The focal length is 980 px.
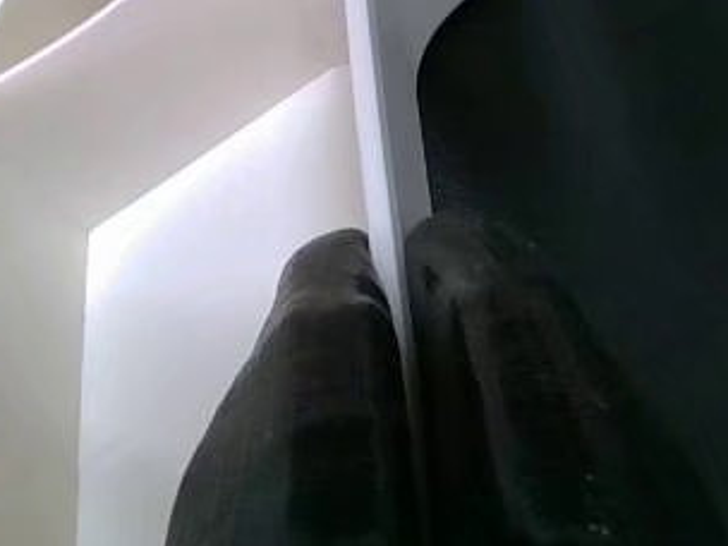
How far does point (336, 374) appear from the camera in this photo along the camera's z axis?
69 millimetres

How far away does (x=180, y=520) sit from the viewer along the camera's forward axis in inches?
2.56

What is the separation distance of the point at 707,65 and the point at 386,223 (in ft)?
0.237

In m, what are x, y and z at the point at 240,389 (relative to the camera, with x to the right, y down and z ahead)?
(-0.009, 0.008, 0.072)

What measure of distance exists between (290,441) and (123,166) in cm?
9.5

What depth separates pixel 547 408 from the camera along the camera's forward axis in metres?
0.064

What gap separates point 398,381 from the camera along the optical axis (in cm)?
7.3

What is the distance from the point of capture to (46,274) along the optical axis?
0.470ft

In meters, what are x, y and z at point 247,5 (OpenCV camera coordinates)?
(-0.016, -0.036, 0.131)

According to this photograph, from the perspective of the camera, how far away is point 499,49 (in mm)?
152

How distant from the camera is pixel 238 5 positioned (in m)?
0.130

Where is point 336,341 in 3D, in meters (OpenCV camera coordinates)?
(-0.002, 0.005, 0.072)

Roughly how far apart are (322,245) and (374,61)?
0.068 feet

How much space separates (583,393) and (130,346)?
9.4cm

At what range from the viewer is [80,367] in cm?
14.5

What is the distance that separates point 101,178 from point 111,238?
1.0cm

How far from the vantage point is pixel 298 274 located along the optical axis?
8.7 cm
